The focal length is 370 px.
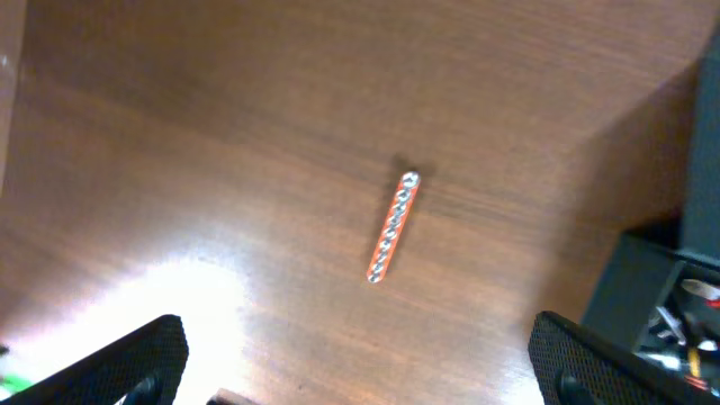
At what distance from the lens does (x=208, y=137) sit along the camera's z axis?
1.349 feet

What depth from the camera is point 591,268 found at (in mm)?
355

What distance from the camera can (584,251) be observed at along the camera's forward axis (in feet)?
1.161

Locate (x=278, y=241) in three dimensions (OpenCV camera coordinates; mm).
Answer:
(-93, 42, 411)

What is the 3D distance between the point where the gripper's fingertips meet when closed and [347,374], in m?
0.361

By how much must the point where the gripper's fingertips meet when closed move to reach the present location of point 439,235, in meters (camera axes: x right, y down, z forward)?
(0.081, -0.001, 0.282)

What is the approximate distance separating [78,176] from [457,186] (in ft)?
1.499

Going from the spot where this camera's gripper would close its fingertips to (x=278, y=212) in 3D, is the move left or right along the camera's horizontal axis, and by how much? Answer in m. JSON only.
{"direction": "left", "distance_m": 0.091}

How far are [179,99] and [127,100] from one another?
0.225ft

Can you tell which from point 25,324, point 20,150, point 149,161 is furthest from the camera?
point 25,324

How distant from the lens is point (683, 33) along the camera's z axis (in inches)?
12.49

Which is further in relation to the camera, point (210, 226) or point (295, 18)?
point (210, 226)

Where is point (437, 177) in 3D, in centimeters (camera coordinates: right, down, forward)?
(7.7, -2.7, 37.1)

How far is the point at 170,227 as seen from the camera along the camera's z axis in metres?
0.435

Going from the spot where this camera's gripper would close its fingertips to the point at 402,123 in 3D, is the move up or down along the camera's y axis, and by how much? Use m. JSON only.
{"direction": "up", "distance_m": 0.115}

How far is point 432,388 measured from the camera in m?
0.401

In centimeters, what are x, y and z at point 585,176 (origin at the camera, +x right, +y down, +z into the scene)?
(21.4, -2.6, 34.6)

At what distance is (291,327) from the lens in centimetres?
42.2

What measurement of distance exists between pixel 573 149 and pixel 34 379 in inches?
29.13

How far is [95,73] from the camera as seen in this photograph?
42.8 cm

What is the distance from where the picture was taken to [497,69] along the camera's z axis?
34.8 cm

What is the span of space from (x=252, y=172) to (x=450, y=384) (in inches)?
12.53

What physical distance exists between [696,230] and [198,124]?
0.470 m

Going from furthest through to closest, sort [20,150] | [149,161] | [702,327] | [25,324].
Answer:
[25,324] > [20,150] > [149,161] > [702,327]

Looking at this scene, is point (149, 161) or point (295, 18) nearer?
point (295, 18)

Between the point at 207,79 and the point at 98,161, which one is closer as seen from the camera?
the point at 207,79

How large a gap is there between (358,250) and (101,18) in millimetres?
398
